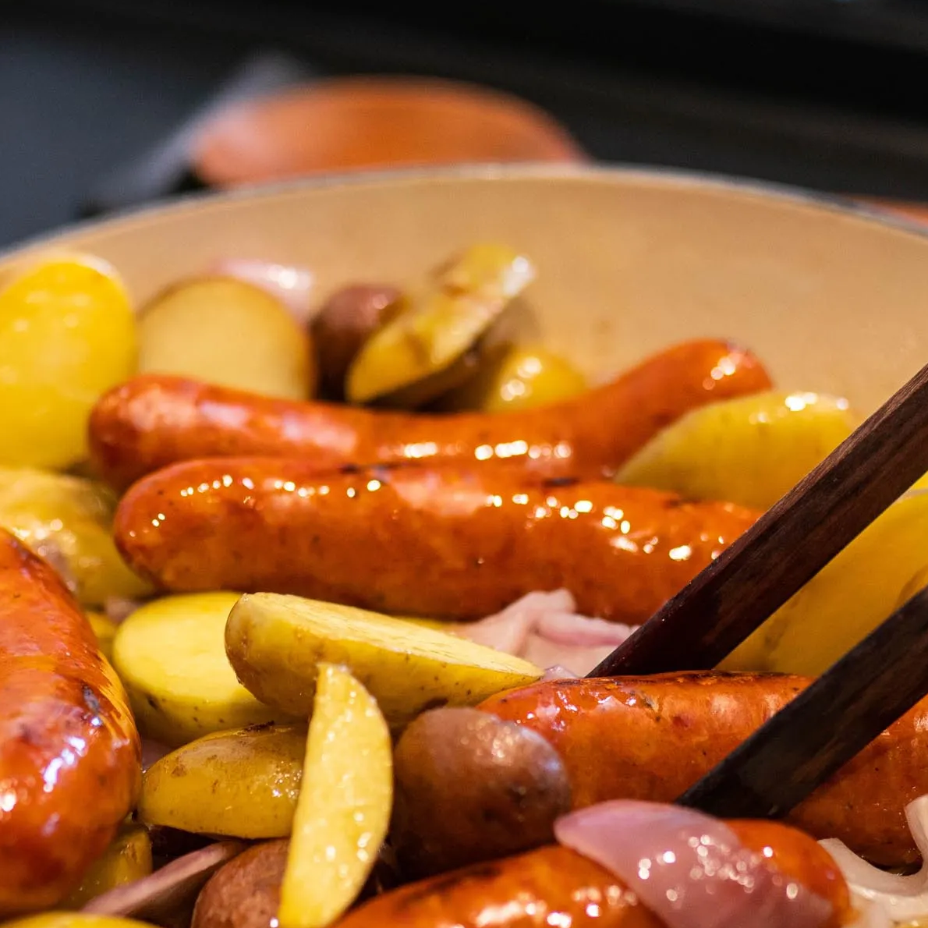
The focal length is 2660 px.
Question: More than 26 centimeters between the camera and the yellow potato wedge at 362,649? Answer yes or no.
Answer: yes

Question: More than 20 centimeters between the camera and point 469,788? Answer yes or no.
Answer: yes

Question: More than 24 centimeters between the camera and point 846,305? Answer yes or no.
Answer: yes

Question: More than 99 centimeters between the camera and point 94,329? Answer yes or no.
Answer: no

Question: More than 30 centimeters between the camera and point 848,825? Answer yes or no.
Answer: yes

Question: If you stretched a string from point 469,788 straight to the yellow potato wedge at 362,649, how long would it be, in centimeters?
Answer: 3.8 centimeters

